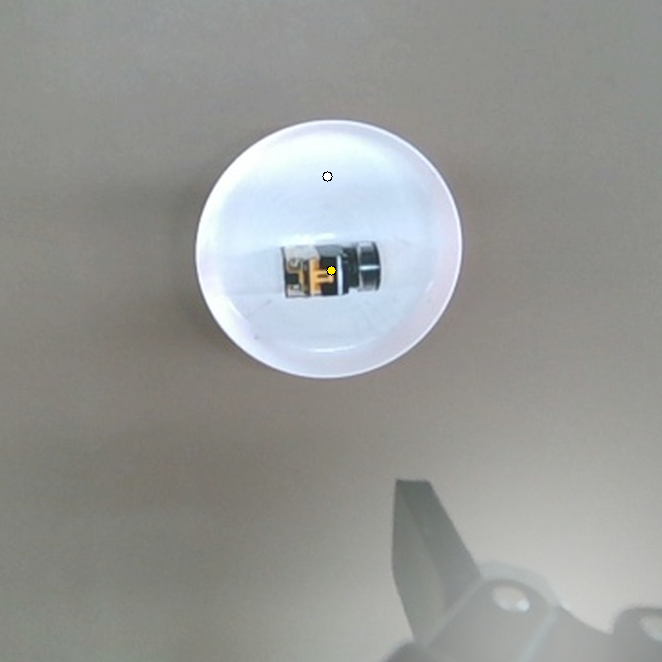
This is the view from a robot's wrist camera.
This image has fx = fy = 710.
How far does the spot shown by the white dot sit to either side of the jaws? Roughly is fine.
right: 74 mm

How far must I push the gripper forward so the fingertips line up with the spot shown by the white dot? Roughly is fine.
roughly 333 mm

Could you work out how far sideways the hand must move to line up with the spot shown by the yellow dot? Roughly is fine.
right: 75 mm

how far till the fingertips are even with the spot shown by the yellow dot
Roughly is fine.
roughly 312 mm

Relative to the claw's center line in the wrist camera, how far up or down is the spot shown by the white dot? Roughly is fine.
up: 66 mm

